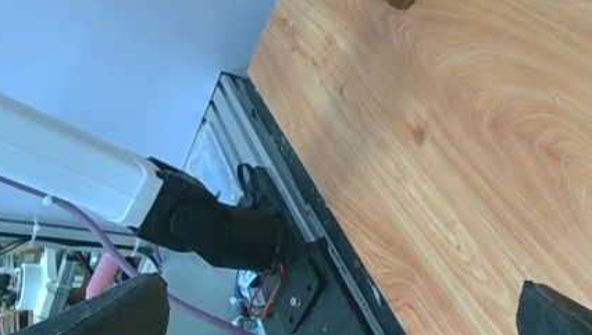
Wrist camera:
In this photo, does the surface at (111, 150) lie less than 20 cm from the point the shot was taken from?
A: No B: Yes
A

ok so the surface at (535, 263) and the surface at (317, 184), which one is further away from the camera in this shot
A: the surface at (317, 184) B: the surface at (535, 263)
A

How far does the camera sit from the surface at (480, 9)?
A: 80.7 cm B: 43.1 cm
B

Quick check: how far is the surface at (286, 104) from the surface at (300, 319)?
A: 55.5 cm B: 24.0 cm C: 15.7 cm D: 36.5 cm
B

Who's farther from the camera here, the surface at (286, 104) or the surface at (300, 319)?
A: the surface at (286, 104) B: the surface at (300, 319)
A

what depth is the surface at (284, 82) at
A: 233.7 cm B: 126.5 cm C: 68.5 cm
C

